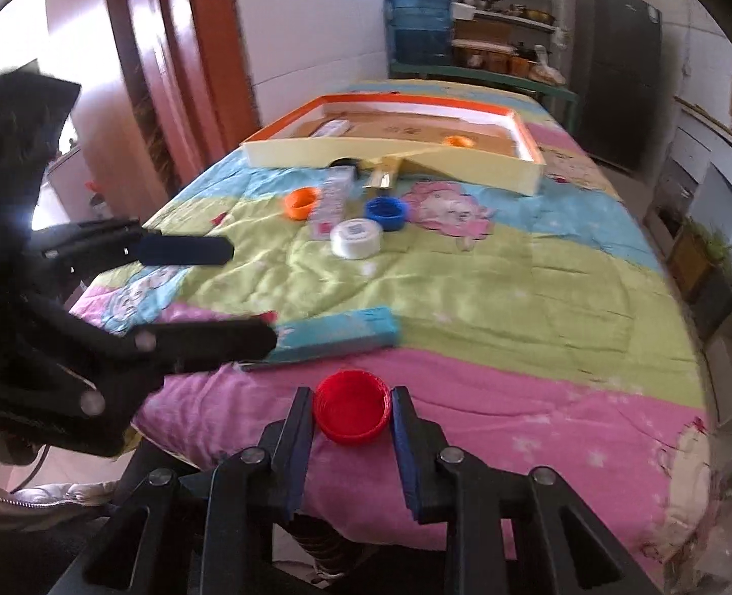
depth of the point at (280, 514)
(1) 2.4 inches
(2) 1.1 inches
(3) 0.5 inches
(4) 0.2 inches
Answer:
1
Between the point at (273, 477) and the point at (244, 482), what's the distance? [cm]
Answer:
0.9 centimeters
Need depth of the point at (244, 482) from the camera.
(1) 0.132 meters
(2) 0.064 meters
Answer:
2
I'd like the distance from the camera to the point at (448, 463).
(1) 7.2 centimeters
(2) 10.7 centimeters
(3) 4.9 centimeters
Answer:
1
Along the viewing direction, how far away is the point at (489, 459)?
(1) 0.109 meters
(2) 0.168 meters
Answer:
1
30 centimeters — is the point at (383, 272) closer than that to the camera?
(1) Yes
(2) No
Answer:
1
